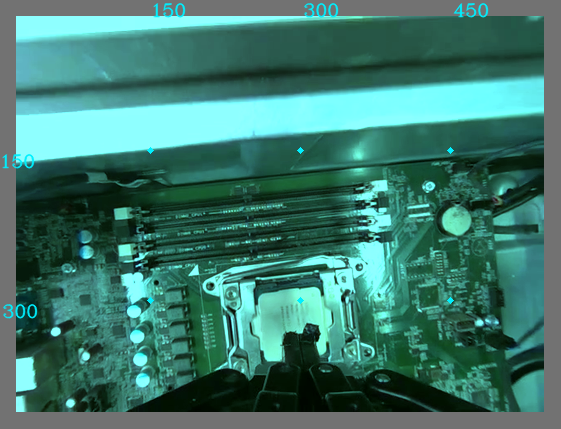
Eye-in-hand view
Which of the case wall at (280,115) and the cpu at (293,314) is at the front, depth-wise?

the case wall

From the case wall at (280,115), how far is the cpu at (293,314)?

around 16.4 centimeters

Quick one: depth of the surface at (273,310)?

around 19.9 centimeters

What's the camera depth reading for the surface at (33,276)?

around 19.1 centimeters

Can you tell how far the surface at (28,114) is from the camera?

around 5.1 centimeters

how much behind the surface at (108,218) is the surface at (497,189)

around 3.7 centimeters

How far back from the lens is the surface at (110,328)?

around 19.8 centimeters

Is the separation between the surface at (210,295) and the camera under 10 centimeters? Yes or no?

no

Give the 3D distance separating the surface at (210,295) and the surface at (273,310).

around 4.1 centimeters

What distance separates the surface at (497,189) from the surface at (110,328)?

around 27.7 centimeters

